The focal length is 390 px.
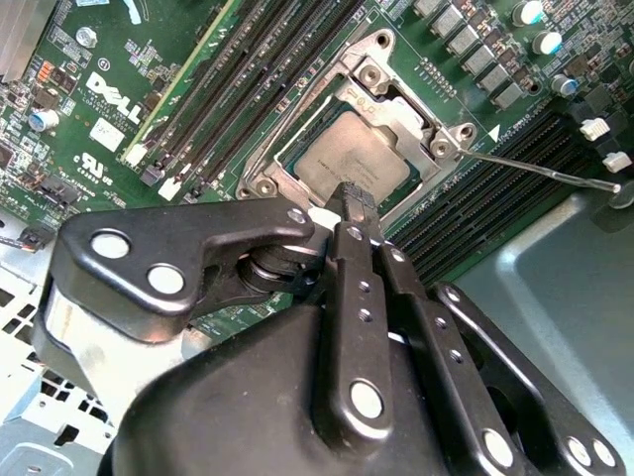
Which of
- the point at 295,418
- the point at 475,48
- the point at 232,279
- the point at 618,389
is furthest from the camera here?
the point at 475,48

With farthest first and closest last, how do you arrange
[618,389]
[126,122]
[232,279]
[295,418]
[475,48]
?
[126,122] > [475,48] > [618,389] > [232,279] > [295,418]

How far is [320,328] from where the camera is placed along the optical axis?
84mm

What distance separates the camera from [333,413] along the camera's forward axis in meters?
0.060

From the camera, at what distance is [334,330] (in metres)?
0.077

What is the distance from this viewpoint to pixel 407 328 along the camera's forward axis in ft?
0.313

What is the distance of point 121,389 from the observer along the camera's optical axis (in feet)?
0.209

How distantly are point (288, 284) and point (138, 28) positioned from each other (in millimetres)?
127

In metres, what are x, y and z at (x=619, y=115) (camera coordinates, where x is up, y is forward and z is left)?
(0.052, 0.167, -0.131)

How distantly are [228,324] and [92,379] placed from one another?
175 millimetres

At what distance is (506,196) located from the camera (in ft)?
0.623

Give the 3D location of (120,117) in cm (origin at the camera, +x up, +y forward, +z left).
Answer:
(5.4, 17.8, 9.0)

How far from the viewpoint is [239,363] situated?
6.6 centimetres

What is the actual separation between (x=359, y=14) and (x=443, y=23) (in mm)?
33

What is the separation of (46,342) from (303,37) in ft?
0.452

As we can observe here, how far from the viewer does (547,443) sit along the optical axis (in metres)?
0.082

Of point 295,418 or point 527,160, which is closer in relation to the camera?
point 295,418

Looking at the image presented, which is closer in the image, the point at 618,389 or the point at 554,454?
the point at 554,454

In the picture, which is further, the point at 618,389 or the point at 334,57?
the point at 334,57

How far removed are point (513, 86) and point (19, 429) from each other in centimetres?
25.2

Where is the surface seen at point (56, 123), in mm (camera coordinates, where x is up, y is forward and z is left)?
(52, 180, 120)

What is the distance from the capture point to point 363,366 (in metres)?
0.070

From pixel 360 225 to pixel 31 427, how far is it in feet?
0.530
